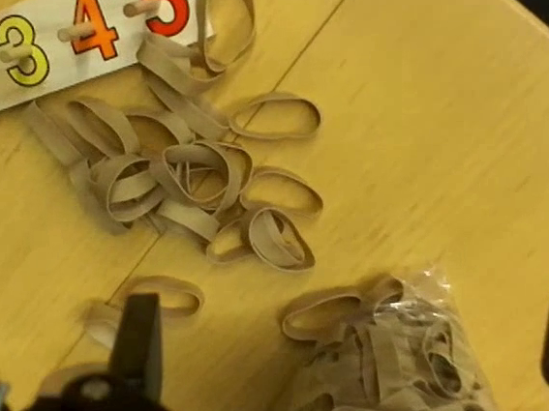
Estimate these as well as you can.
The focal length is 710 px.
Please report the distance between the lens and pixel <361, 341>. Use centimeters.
Estimated at 40.2cm.
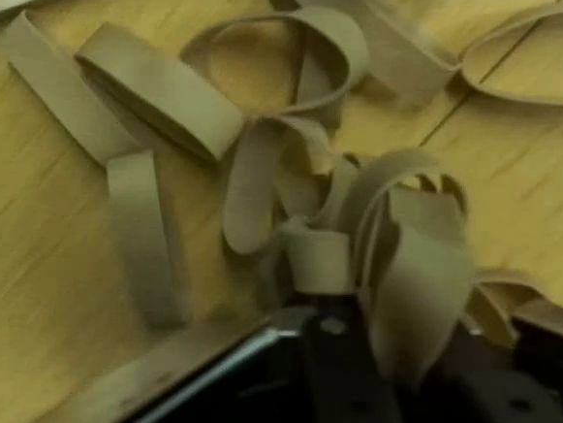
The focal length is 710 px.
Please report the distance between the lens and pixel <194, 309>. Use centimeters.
Estimated at 22.2cm.
